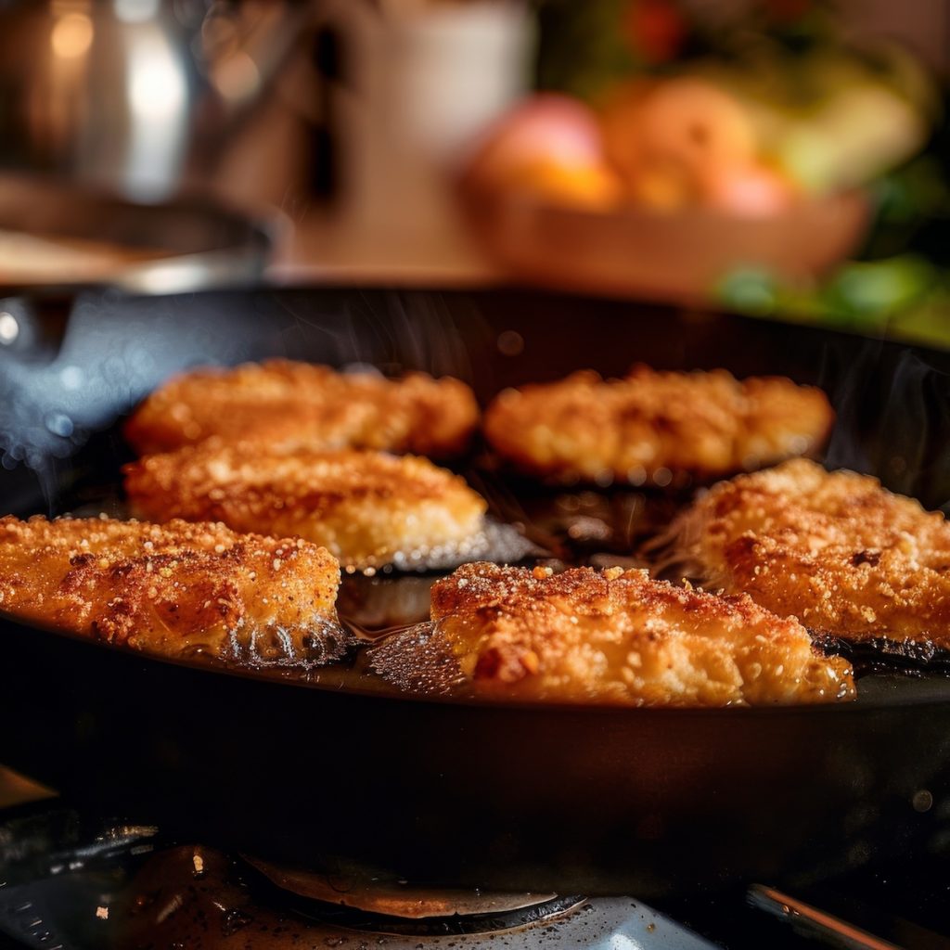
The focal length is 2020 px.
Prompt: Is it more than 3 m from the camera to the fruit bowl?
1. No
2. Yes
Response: 1

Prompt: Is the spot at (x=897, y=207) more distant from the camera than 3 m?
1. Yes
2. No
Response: 2

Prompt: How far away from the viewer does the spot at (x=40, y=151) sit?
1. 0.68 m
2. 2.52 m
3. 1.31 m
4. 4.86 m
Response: 3

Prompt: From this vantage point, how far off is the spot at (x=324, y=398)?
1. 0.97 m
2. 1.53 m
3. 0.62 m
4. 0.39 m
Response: 1

